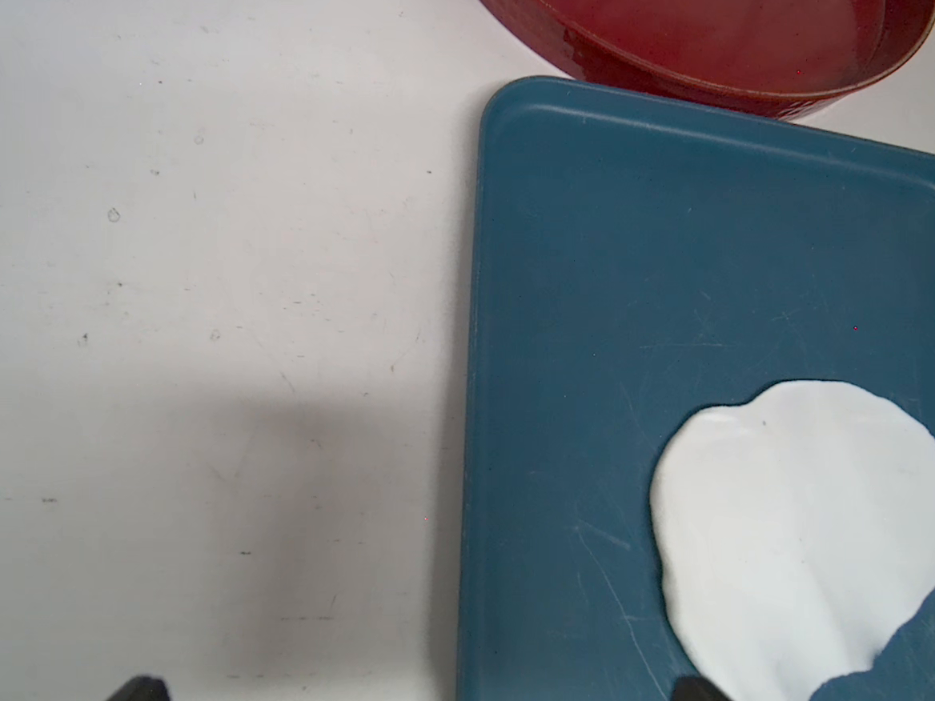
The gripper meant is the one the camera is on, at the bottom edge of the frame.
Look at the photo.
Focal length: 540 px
Question: Fingertips: closer than 7cm to the dough near <804, 520>?
Answer: No

